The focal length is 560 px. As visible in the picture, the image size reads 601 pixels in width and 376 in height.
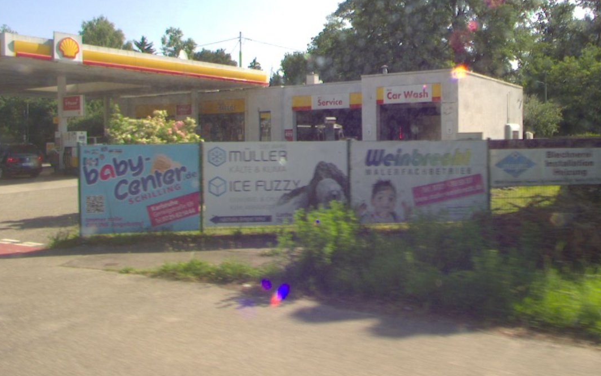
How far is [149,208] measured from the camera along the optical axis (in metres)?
9.59

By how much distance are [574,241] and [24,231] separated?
995 cm

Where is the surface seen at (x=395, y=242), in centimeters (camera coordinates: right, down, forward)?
(130, 71, 748)

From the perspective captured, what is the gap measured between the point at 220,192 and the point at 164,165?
1.01 meters

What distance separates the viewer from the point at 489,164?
944cm

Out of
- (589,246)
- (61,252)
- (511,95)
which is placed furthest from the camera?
(511,95)

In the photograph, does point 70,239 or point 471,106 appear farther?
point 471,106

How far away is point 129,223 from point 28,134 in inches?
1791

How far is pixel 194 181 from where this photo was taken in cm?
956

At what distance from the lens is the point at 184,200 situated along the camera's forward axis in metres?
9.59

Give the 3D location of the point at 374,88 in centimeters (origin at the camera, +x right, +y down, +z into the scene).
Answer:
(375, -483, 2739)

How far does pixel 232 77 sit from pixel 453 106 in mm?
13095

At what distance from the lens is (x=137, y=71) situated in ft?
90.4

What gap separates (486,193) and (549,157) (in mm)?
1294

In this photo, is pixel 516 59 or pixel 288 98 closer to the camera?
pixel 288 98

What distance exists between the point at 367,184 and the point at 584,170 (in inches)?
155

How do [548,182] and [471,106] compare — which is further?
[471,106]

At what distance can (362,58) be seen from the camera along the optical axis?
59436mm

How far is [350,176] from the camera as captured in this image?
31.1 ft

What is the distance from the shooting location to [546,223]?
5.95 metres

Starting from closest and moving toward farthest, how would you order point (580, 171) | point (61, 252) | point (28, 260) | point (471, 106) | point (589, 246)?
point (589, 246), point (28, 260), point (61, 252), point (580, 171), point (471, 106)

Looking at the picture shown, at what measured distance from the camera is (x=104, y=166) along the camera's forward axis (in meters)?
9.56

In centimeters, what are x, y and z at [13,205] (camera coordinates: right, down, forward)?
(-830, 44, 1748)
